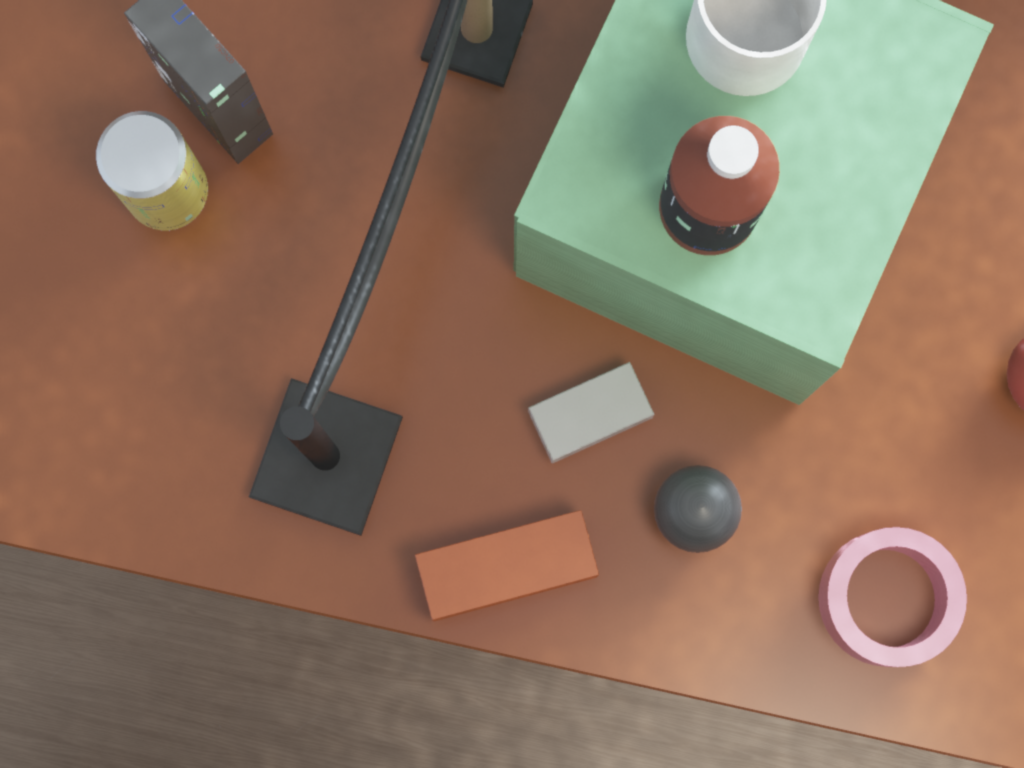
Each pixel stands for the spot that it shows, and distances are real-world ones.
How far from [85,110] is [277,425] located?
0.987 ft

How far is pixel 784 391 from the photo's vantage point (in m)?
1.596

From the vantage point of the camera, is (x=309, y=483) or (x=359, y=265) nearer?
(x=359, y=265)

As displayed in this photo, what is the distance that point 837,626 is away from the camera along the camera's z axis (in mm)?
1553

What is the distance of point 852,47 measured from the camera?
1453mm

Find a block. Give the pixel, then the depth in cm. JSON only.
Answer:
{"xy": [507, 565], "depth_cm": 156.0}

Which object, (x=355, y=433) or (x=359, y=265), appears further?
(x=355, y=433)

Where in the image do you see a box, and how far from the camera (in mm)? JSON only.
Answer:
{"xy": [201, 74], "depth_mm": 1476}

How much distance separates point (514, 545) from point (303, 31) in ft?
1.478

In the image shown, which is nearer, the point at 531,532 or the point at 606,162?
the point at 606,162

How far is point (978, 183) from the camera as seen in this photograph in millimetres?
1648

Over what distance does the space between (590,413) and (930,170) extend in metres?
0.338

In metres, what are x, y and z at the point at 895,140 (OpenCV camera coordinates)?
(0.267, -0.170, 1.444)

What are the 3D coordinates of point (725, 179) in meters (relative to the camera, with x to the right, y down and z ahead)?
(0.134, -0.128, 1.296)

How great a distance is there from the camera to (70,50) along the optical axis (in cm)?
166.1

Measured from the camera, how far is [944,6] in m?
1.456

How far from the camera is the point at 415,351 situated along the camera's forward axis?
1.629 m

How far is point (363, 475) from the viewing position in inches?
63.02

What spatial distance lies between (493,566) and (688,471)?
0.164 meters
